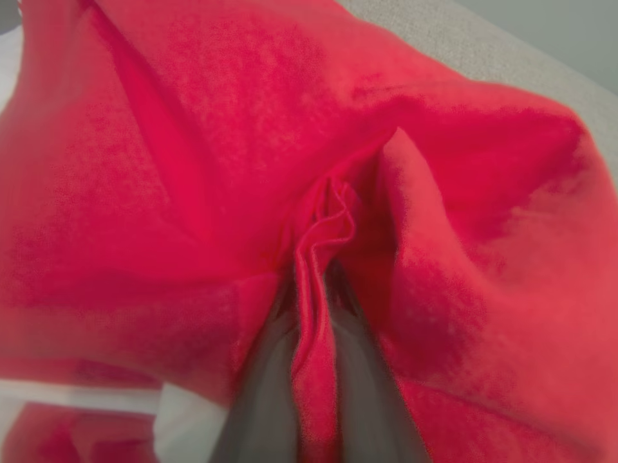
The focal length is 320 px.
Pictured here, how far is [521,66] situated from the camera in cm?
20.3

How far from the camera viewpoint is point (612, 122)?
20.7 cm

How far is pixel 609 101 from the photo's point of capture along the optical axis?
218mm

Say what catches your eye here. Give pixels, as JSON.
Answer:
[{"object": "garment", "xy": [322, 219]}]

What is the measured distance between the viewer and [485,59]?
0.640 feet

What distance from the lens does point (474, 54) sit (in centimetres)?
19.4
